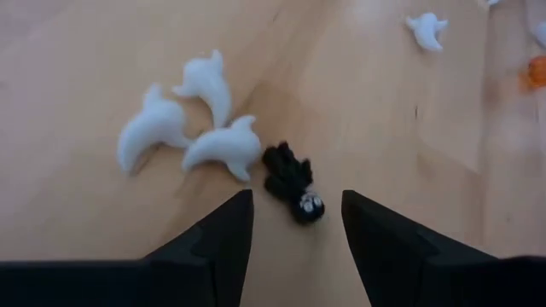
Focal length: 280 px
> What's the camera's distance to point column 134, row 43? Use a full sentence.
The camera sees point column 134, row 43 at a depth of 12.7 cm.
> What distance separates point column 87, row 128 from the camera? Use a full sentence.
The picture puts point column 87, row 128 at a depth of 10.6 cm.
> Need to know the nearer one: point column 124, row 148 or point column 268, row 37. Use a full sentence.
Between point column 124, row 148 and point column 268, row 37, the lens is nearest to point column 124, row 148.
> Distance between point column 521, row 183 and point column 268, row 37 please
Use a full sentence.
The direct distance between point column 521, row 183 and point column 268, row 37 works out to 17.6 cm.
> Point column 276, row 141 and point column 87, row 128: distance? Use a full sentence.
Measured point to point, point column 276, row 141 and point column 87, row 128 are 7.7 cm apart.
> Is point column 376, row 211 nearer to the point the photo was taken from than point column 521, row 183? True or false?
true
